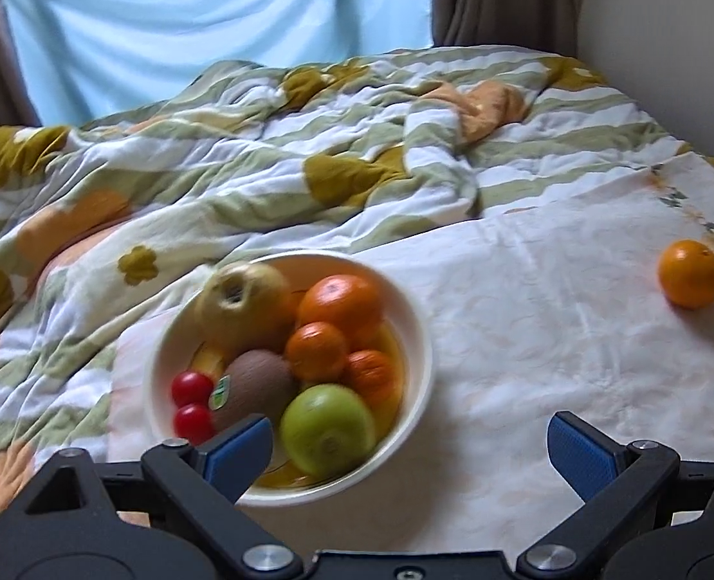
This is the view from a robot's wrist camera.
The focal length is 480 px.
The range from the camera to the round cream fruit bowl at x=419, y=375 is 29 centimetres.
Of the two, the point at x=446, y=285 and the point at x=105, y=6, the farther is the point at x=105, y=6.
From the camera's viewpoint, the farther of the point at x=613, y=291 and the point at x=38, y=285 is the point at x=38, y=285.
